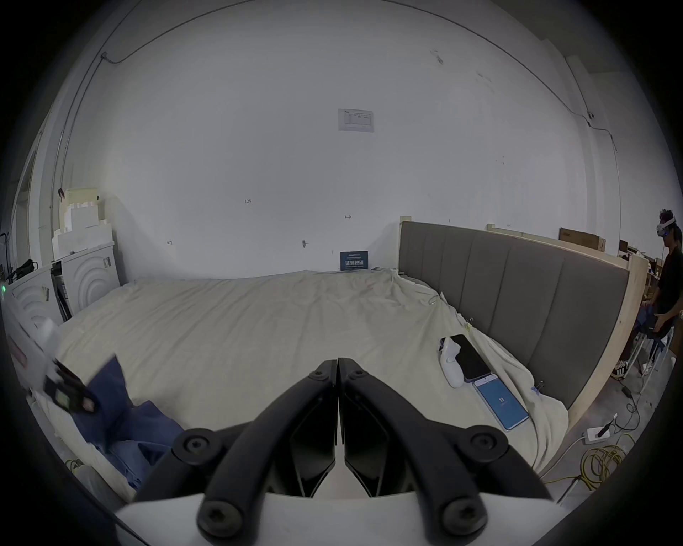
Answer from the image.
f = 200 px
In three-dimensional space, how far apart are the surface at (435, 413) and the surface at (314, 187) in cm? Round it. Reply in plain English.

It comes to 119 cm.

Of the two, the surface at (421, 375) and the surface at (367, 224), which one is farther back? Reply in plain English.

The surface at (367, 224), I'd say.

How far from the camera would you say the surface at (392, 371) is in cm? Round it. Reply in plain English.

I'd say 42 cm.

